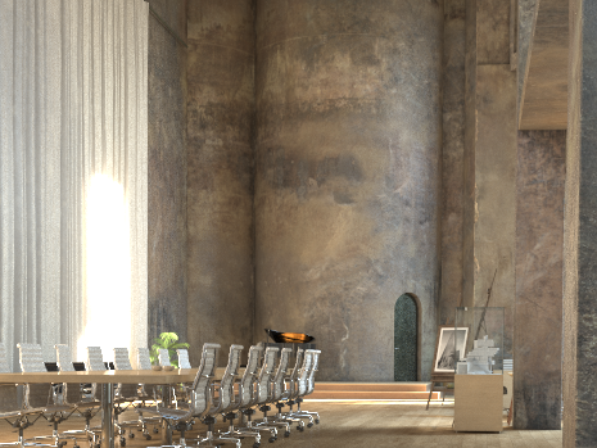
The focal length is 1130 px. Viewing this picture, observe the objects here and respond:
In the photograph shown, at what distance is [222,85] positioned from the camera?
3036 centimetres

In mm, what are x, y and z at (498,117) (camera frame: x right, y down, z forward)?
(3796, -1984, 21818)

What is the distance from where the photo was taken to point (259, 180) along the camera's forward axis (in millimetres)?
30385

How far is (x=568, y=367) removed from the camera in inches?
297

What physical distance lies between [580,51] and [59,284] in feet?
47.4

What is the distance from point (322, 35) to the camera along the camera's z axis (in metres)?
29.3

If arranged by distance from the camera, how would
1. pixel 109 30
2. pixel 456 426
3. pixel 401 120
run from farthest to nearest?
pixel 401 120
pixel 109 30
pixel 456 426

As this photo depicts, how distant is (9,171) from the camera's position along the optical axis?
18.3 m

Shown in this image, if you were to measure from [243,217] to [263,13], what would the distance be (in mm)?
5261

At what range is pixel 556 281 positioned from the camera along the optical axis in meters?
14.5

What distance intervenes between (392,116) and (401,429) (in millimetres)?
15782

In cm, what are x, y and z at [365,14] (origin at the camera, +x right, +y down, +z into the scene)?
(168, -511, 2923)

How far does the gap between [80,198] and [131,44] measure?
488 cm

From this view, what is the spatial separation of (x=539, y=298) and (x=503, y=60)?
8573 millimetres

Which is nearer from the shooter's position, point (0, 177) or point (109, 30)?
point (0, 177)

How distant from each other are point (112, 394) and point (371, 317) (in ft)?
62.0

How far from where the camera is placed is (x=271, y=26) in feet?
99.4

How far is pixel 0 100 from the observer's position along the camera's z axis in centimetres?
1814

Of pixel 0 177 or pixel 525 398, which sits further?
pixel 0 177

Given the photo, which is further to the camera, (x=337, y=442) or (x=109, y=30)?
(x=109, y=30)

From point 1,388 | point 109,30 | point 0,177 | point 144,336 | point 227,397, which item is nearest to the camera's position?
point 1,388

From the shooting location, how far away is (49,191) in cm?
1989

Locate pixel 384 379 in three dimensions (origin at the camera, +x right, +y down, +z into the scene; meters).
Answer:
(2.17, 3.90, 28.26)
